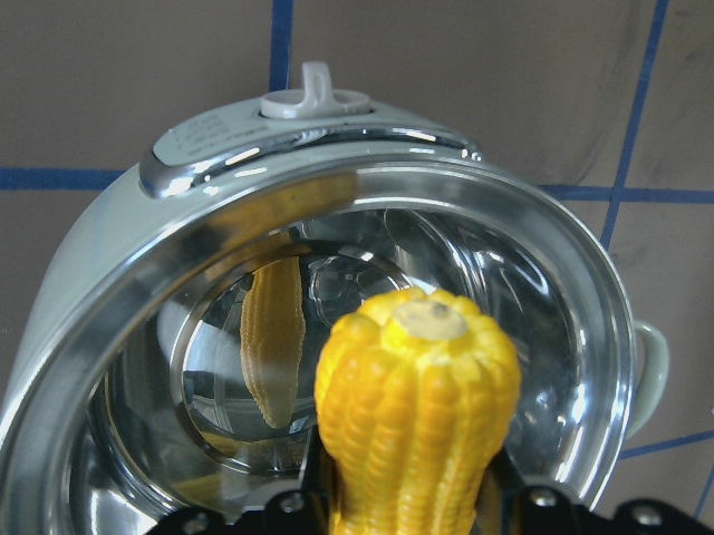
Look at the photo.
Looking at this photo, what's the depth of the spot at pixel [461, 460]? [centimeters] That's 12.8 centimeters.
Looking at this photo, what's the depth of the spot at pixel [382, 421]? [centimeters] That's 12.4 centimeters.
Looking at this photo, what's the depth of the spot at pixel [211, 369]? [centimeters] That's 25.0 centimeters.
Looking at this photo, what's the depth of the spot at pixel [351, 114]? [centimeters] That's 16.8 centimeters.
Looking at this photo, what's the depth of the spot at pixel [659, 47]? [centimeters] That's 33.5 centimeters.
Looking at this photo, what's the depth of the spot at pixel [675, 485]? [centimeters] That's 52.5 centimeters.
